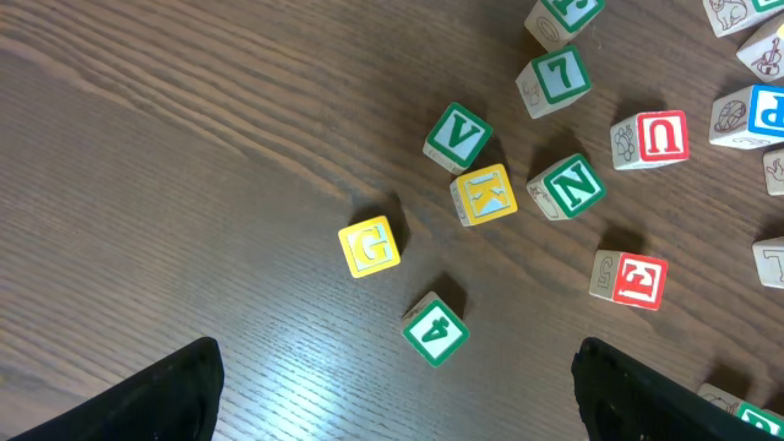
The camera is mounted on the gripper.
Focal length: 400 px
In the frame, is the green-edged block seen at (436, 332) to the right or to the left of the green block seen at (572, 183)? -> left
The yellow block seen at (369, 245) is fixed in place; which horizontal direction should the green block seen at (572, 183) be shifted to reach it? -> left
Does the green block seen at (572, 183) measure less than 4 cm in width? Write 1 for yes and 0 for no. -> 1
If someone slid the green-edged block seen at (436, 332) over to the green block seen at (572, 183), would it travel up or down in the frame? -> up
Would a finger opening of 7 cm be too small for the green-edged block seen at (436, 332)? Write 1 for yes and 0 for no. -> 0
Is a gripper opening of 4.6 cm too small to fit around the yellow block seen at (369, 245)? Write 1 for yes and 0 for no. -> 0
To drag the green-edged block seen at (436, 332) across to the yellow block seen at (369, 245), does it go up or down in the image? -> up
